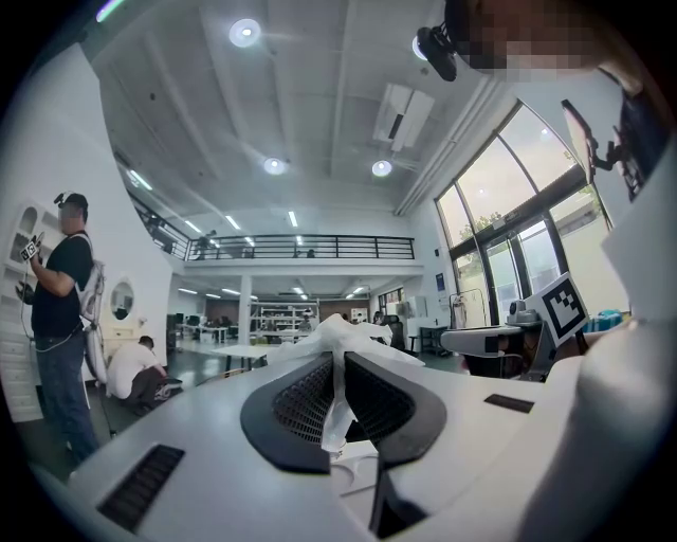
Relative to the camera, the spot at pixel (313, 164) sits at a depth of sixteen feet.
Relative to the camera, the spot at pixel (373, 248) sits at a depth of seventeen feet.
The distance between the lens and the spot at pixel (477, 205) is nine feet.
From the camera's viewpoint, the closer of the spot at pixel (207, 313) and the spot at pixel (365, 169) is the spot at pixel (365, 169).
